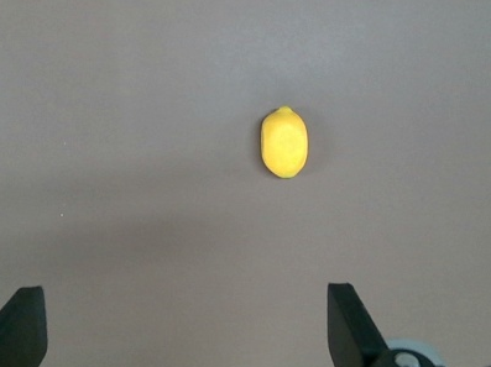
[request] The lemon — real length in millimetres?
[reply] 93
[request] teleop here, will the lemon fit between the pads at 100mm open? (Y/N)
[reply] Y
